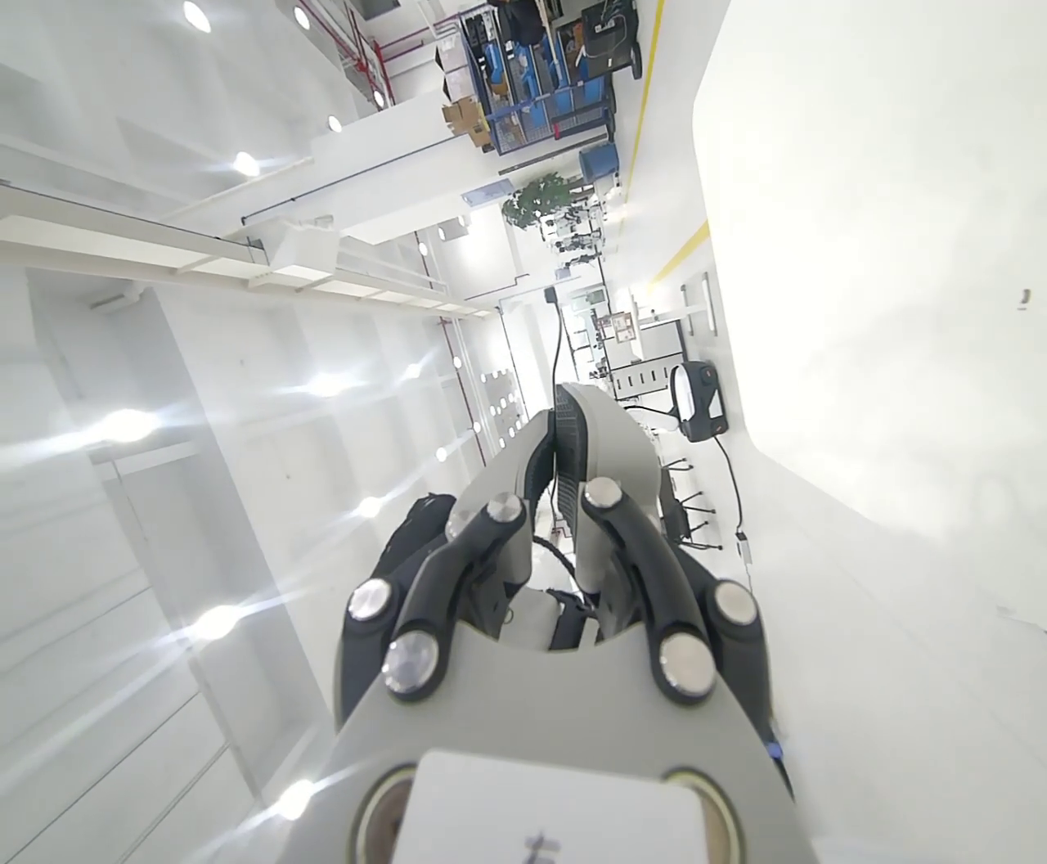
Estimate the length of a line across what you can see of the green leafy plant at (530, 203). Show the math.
Actual size ≈ 108.0 cm
Edge pixels: (505, 218), (568, 182)
Apparent size = √((568 - 505)² + (218 - 182)²) = 73 px
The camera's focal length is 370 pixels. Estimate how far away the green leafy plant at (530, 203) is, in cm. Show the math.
Depth = focal length × actual size / apparent size = 370 × 108.0 / 73 = 547.4 cm
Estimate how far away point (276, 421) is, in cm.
440.9
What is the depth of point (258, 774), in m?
3.564
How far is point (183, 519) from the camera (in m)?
3.624
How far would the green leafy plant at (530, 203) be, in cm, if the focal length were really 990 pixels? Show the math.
Depth = focal length × actual size / apparent size = 990 × 108.0 / 73 = 1464.7 cm
